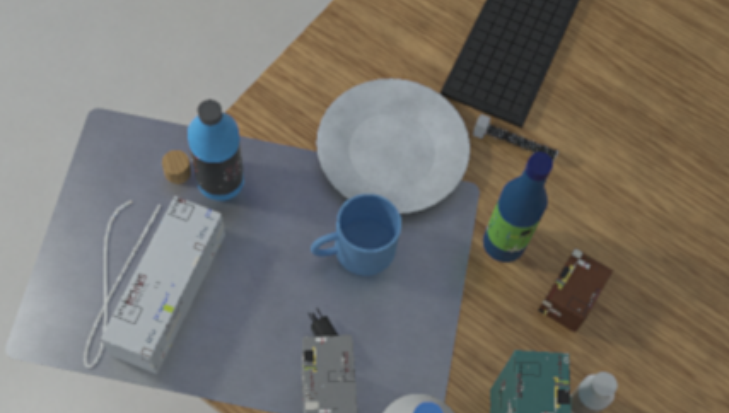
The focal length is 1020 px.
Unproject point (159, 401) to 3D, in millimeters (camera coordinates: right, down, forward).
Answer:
(-434, 414, 2139)

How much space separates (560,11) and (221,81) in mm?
1136

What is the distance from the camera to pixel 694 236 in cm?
142.3

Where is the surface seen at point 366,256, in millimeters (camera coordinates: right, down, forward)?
(2, 65, 1310)

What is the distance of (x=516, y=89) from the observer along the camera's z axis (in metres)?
1.49

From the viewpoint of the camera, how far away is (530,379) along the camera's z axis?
1.14 metres

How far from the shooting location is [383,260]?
4.377 ft

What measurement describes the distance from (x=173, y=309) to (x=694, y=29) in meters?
0.90

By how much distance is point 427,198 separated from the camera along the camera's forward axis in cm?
140.3

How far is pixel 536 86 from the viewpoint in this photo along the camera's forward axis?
1499mm

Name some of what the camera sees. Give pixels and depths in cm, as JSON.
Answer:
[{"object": "plate", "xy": [393, 144], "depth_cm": 145.3}, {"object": "box", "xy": [328, 395], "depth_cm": 114.2}]

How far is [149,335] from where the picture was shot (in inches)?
48.97

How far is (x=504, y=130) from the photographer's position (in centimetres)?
145.3
